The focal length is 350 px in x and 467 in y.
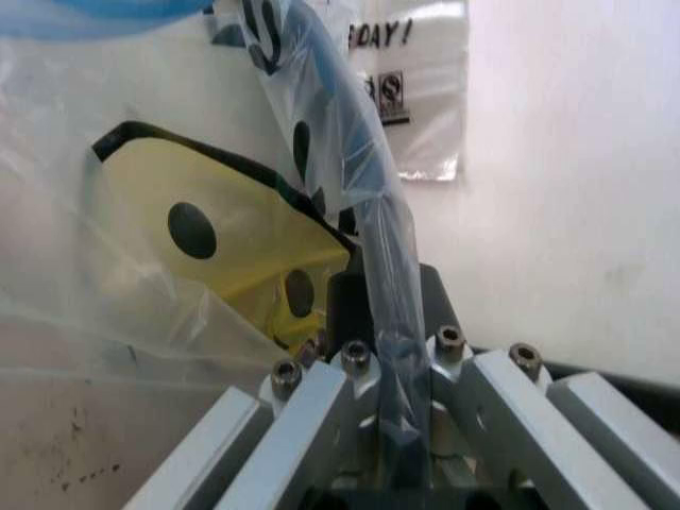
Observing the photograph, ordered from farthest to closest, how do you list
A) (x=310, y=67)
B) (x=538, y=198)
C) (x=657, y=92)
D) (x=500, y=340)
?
(x=500, y=340) > (x=538, y=198) > (x=657, y=92) > (x=310, y=67)

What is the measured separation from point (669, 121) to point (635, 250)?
96 millimetres

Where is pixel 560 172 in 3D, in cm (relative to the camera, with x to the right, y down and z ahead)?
(22.2, -6.4, 33.9)

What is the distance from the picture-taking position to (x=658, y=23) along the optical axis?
0.28m

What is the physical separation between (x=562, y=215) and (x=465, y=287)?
0.389ft

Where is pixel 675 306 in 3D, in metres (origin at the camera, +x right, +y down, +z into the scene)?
(0.349, 0.038, 0.352)

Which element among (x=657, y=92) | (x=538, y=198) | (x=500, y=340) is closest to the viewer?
(x=657, y=92)

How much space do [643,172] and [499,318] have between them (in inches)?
7.01

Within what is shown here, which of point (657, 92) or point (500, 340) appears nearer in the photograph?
point (657, 92)

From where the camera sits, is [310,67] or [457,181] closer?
[310,67]

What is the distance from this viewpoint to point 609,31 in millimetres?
287

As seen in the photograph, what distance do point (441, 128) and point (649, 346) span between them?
296 millimetres

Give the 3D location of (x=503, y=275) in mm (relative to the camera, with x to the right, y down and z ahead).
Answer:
(194, 16, 401)

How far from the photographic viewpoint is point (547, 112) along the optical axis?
323mm

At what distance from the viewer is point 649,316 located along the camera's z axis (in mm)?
363

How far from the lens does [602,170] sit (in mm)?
327

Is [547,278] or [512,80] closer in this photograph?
[512,80]

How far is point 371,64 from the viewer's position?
0.35m

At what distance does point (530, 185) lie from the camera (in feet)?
1.16

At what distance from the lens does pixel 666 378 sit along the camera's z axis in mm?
384

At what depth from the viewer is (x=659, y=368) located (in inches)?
15.02

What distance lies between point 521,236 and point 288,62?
1.144 ft

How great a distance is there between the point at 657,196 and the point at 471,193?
0.16 m
